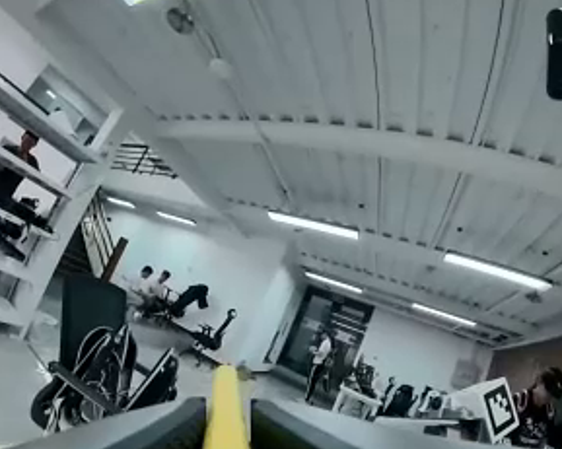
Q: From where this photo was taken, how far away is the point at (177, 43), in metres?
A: 2.244
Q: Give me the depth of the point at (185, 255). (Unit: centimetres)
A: 556.4
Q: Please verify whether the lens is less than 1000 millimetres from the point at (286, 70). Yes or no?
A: no
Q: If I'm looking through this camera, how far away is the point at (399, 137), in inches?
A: 92.9
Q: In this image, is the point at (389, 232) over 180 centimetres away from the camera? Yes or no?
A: yes
